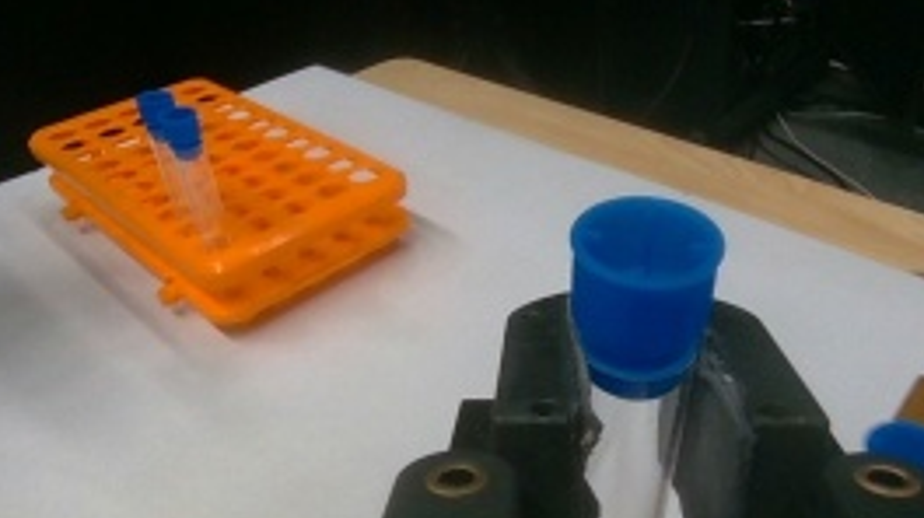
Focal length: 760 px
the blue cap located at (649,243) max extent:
1.9 cm
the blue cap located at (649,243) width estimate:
1.3 cm
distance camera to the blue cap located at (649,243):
7.0 cm
